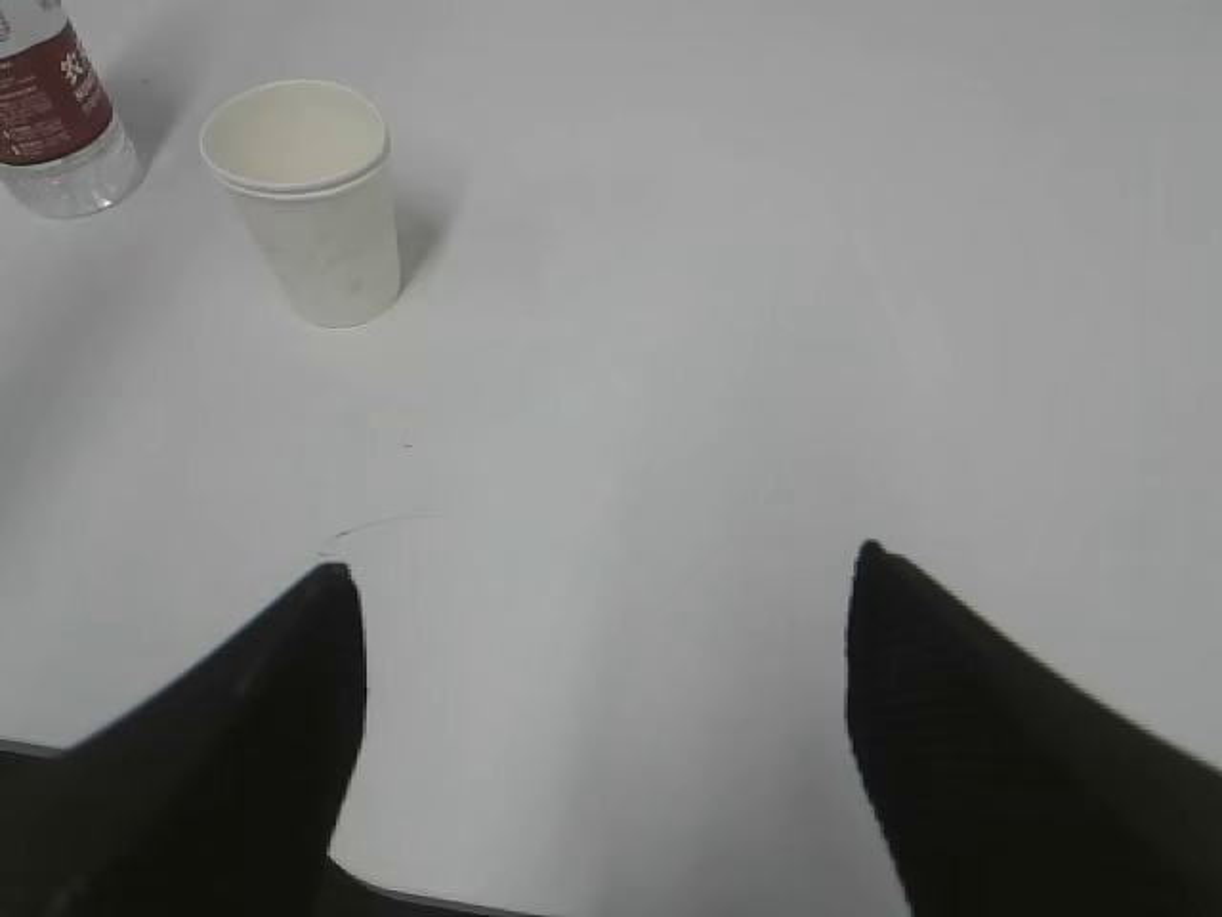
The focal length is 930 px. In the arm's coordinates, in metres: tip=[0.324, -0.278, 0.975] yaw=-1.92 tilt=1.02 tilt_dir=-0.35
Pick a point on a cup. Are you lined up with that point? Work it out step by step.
Cup: pixel (310, 201)
Going straight down, the gripper lands at: (600, 881)
Offset right in the picture ≈ -0.109 m
Offset up in the picture ≈ 0.230 m
Picture right, in the arm's axes = (cos(yaw), sin(yaw)) = (cos(-1.92), sin(-1.92)) = (-0.342, -0.940)
Picture up, in the arm's axes = (-sin(yaw), cos(yaw)) = (0.940, -0.342)
Move = offset right * picture right + offset up * picture up = -0.109 * (-0.342, -0.940) + 0.230 * (0.940, -0.342) = (0.253, 0.024) m
Goal = tip + move = (0.324, -0.278) + (0.253, 0.024) = (0.577, -0.254) m
Distance to move = sqrt(0.253^2 + 0.024^2) = 0.254 m
Lined up (within 0.02 m)? 0.254 >= 0.02, so no
